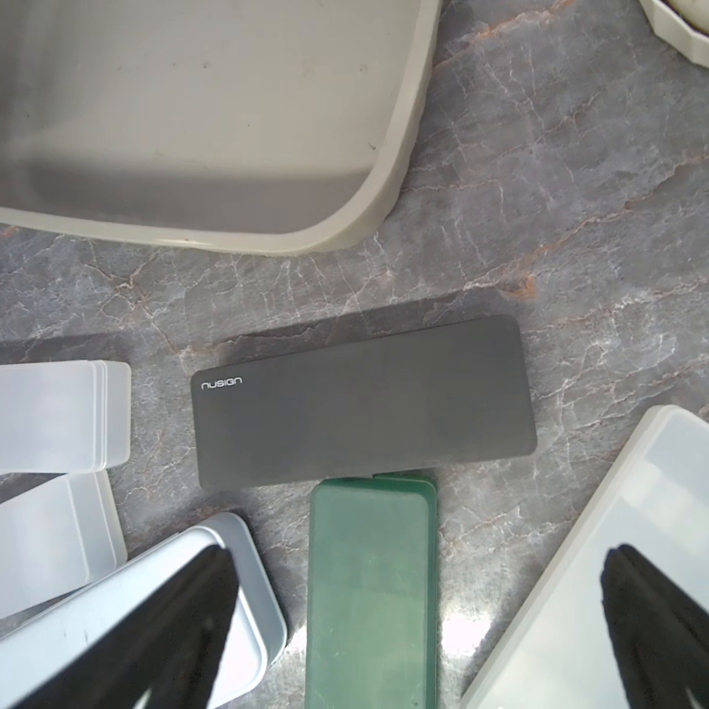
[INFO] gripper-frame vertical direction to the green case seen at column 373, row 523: Down.
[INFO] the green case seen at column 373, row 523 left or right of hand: Left.
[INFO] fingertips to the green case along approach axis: 88mm.
